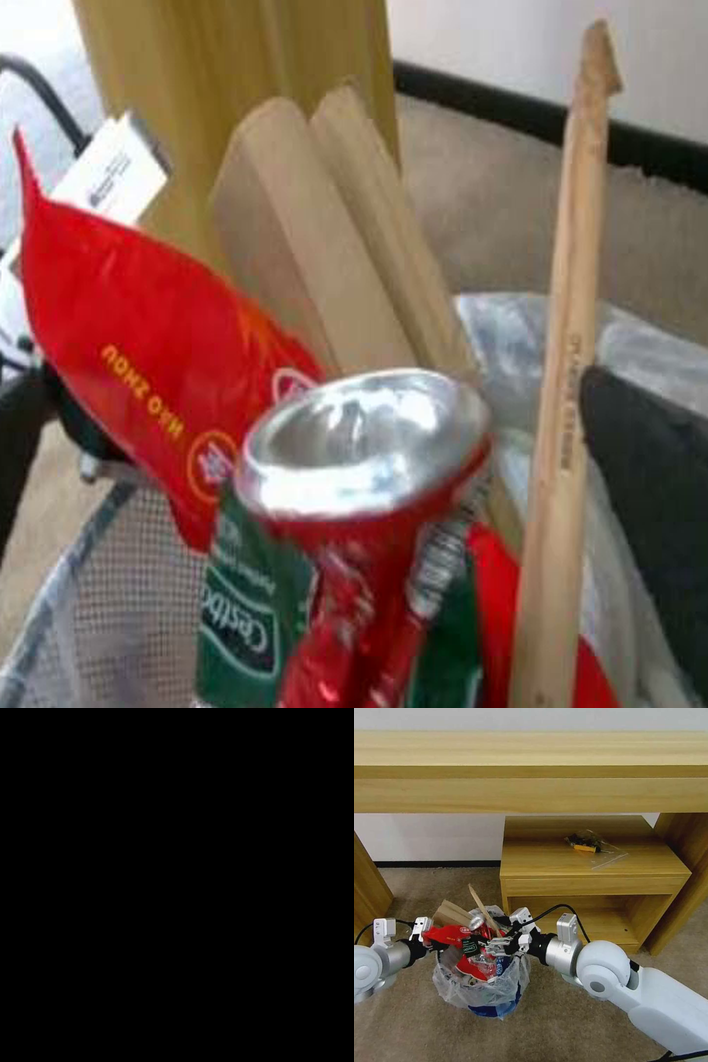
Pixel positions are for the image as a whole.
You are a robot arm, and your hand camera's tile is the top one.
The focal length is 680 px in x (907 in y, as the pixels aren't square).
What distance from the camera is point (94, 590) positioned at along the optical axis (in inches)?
9.83

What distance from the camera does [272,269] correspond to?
0.27 metres

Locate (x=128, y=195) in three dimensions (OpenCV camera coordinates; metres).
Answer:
(-0.088, -0.047, 0.258)

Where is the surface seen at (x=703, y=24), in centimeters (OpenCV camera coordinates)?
(45.7, -32.7, 98.6)

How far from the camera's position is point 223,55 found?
2.782ft

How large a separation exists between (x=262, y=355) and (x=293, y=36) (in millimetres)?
756

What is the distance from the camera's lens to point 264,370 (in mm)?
223

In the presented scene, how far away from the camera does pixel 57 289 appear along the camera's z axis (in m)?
0.20

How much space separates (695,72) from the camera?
1.02 metres

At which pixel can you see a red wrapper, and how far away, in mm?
[148, 359], 207 mm

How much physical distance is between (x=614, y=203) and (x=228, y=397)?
1.00 metres

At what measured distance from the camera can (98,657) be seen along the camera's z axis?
0.24 meters

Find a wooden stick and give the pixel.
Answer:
(560,455)

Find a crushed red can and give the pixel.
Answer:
(343, 551)

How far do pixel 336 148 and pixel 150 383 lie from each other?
0.11 meters

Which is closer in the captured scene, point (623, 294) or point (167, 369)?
point (167, 369)

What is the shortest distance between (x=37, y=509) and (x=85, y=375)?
82.1 centimetres

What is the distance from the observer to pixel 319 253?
257 mm
